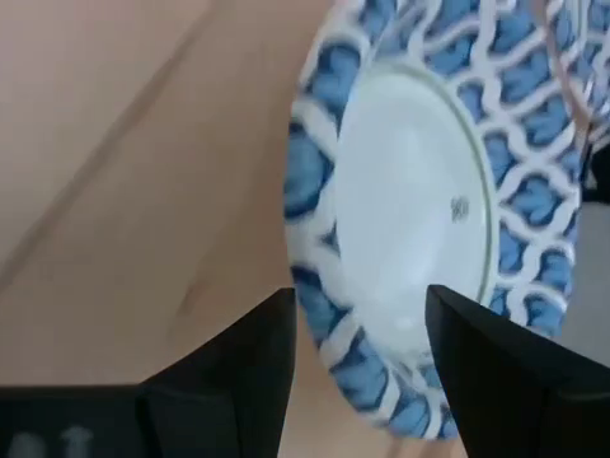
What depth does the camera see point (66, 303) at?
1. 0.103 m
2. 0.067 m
1.
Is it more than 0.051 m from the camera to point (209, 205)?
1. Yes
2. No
1.
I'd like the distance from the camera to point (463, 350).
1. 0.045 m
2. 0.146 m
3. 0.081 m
3.
